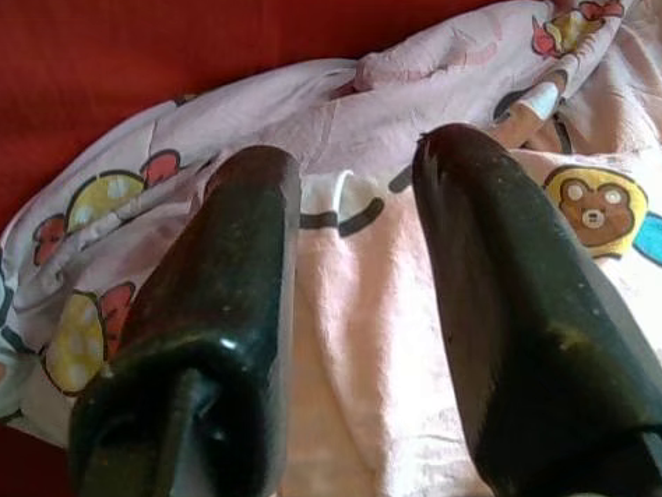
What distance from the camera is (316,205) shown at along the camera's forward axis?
0.330m

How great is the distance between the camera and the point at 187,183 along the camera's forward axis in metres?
0.409

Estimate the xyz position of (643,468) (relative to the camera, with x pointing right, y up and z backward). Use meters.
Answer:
(0.037, -0.026, -0.066)

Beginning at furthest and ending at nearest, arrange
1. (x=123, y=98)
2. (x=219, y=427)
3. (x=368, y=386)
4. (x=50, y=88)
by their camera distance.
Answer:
(x=123, y=98)
(x=50, y=88)
(x=368, y=386)
(x=219, y=427)

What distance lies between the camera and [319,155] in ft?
1.268

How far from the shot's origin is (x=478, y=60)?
46.0cm

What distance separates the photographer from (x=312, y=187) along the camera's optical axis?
34.0cm

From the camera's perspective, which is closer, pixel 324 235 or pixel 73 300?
pixel 324 235

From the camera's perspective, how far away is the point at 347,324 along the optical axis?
11.96 inches

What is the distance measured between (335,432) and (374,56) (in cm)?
29.8

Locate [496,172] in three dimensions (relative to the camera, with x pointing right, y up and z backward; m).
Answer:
(0.023, 0.011, -0.077)

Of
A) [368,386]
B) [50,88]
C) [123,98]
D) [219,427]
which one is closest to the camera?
[219,427]

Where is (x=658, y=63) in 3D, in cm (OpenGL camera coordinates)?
(29.9, 16.9, -49.4)

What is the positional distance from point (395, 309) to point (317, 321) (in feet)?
0.142

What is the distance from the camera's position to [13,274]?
401 mm

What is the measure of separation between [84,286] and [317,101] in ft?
0.741

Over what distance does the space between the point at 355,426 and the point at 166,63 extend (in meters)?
0.284

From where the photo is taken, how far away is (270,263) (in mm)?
68

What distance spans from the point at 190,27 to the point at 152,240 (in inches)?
5.82

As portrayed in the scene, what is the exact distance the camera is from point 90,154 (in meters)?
0.413

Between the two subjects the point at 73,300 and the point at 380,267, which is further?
the point at 73,300

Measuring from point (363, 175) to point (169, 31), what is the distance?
6.46 inches
